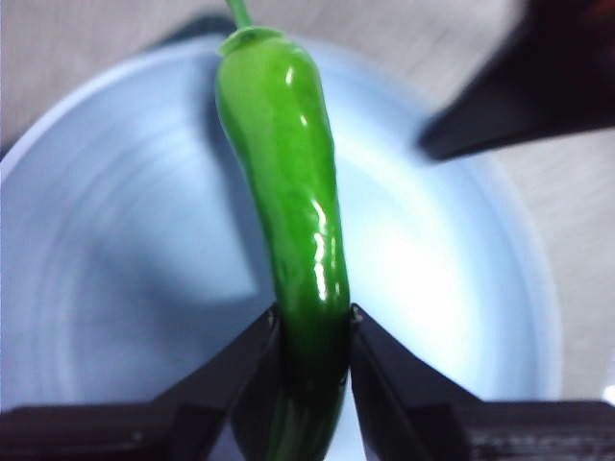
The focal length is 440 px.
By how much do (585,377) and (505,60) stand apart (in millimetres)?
246

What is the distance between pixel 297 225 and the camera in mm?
134

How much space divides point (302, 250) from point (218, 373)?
5.1 centimetres

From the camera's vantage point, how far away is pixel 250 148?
5.61 inches

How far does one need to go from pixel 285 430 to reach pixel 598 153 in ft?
1.24

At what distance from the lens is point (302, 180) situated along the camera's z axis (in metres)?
0.14

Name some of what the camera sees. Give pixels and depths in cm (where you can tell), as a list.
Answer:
- green pepper (289, 212): 13.5 cm
- pale blue plate (115, 289)

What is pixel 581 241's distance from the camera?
33.9 cm

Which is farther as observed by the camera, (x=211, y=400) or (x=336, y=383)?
(x=336, y=383)

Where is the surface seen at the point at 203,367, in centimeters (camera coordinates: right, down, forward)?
(-2.3, 2.9, 9.2)

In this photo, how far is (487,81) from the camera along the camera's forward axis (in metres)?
0.15

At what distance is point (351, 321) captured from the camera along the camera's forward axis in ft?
0.39

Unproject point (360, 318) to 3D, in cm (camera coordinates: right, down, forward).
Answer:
(1.3, 2.4, 11.9)

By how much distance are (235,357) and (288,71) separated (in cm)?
9.3

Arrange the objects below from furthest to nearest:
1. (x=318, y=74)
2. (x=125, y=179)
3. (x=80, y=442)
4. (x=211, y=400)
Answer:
(x=125, y=179), (x=318, y=74), (x=211, y=400), (x=80, y=442)

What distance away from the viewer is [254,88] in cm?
14.3

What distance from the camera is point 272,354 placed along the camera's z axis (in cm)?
11.1

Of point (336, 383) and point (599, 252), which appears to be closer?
point (336, 383)
